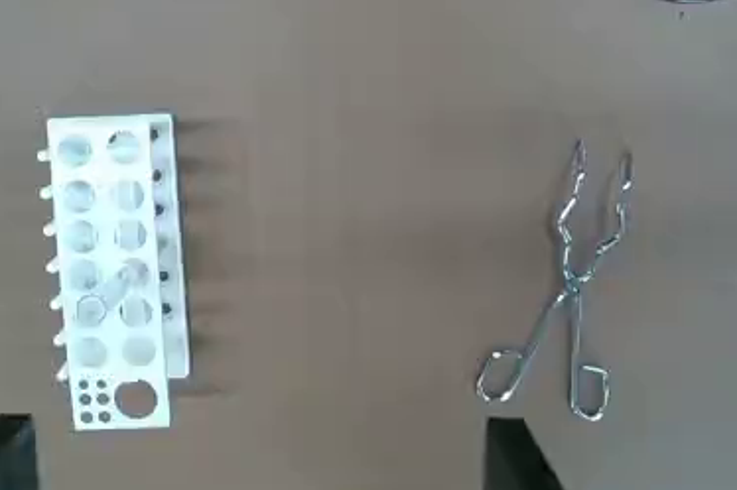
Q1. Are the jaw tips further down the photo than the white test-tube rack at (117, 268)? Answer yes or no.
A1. Yes

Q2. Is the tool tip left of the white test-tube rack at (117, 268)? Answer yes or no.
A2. No

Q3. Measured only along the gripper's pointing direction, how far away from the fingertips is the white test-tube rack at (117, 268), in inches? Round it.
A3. 15 in

